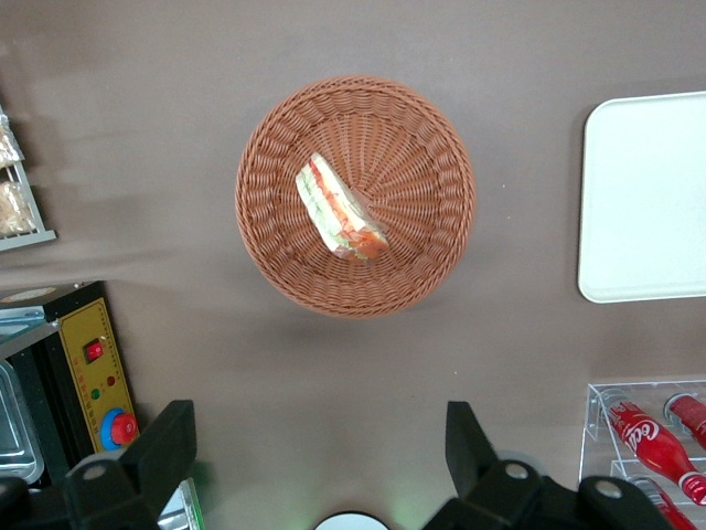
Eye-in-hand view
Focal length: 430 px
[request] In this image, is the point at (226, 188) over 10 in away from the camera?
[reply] yes
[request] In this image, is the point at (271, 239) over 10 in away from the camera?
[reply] yes
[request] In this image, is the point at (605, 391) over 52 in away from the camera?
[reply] no
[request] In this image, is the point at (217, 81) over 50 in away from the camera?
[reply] no
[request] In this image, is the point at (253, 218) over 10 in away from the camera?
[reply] yes
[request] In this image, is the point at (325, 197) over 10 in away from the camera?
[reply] yes
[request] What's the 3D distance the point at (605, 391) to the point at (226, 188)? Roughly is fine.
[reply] 24 in
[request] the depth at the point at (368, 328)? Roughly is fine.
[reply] 24 in
